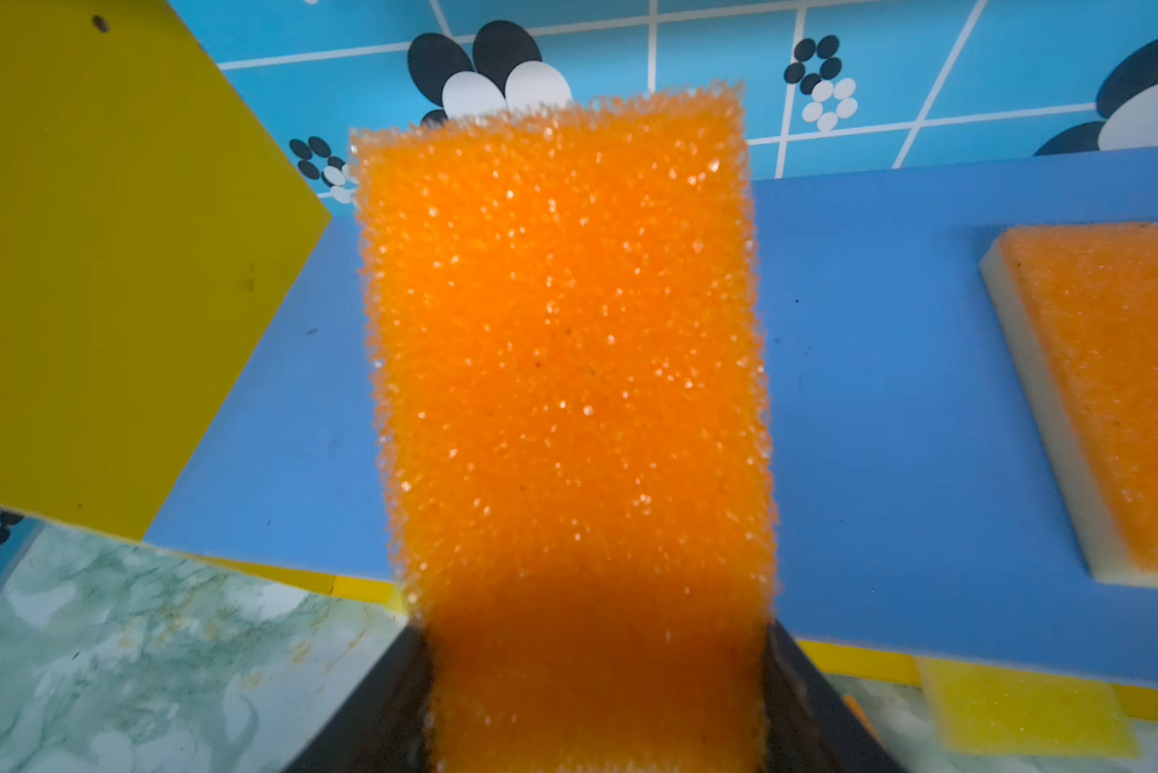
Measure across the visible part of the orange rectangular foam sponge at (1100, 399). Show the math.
Physical size ≈ 12.4 cm
Opposite edges: (1100, 226), (1100, 580)
Size in the image = 580 − 226 = 354 px
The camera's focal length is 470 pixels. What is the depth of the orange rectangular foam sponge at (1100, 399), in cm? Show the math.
Distance = focal length × physical size ÷ size in the image = 470 × 12.4 ÷ 354 = 16.5 cm
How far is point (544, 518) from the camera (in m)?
0.084
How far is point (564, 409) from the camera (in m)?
0.083
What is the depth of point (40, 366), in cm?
17.9
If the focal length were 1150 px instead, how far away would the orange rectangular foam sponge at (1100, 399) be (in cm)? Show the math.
Distance = focal length × physical size ÷ size in the image = 1150 × 12.4 ÷ 354 = 40.3 cm
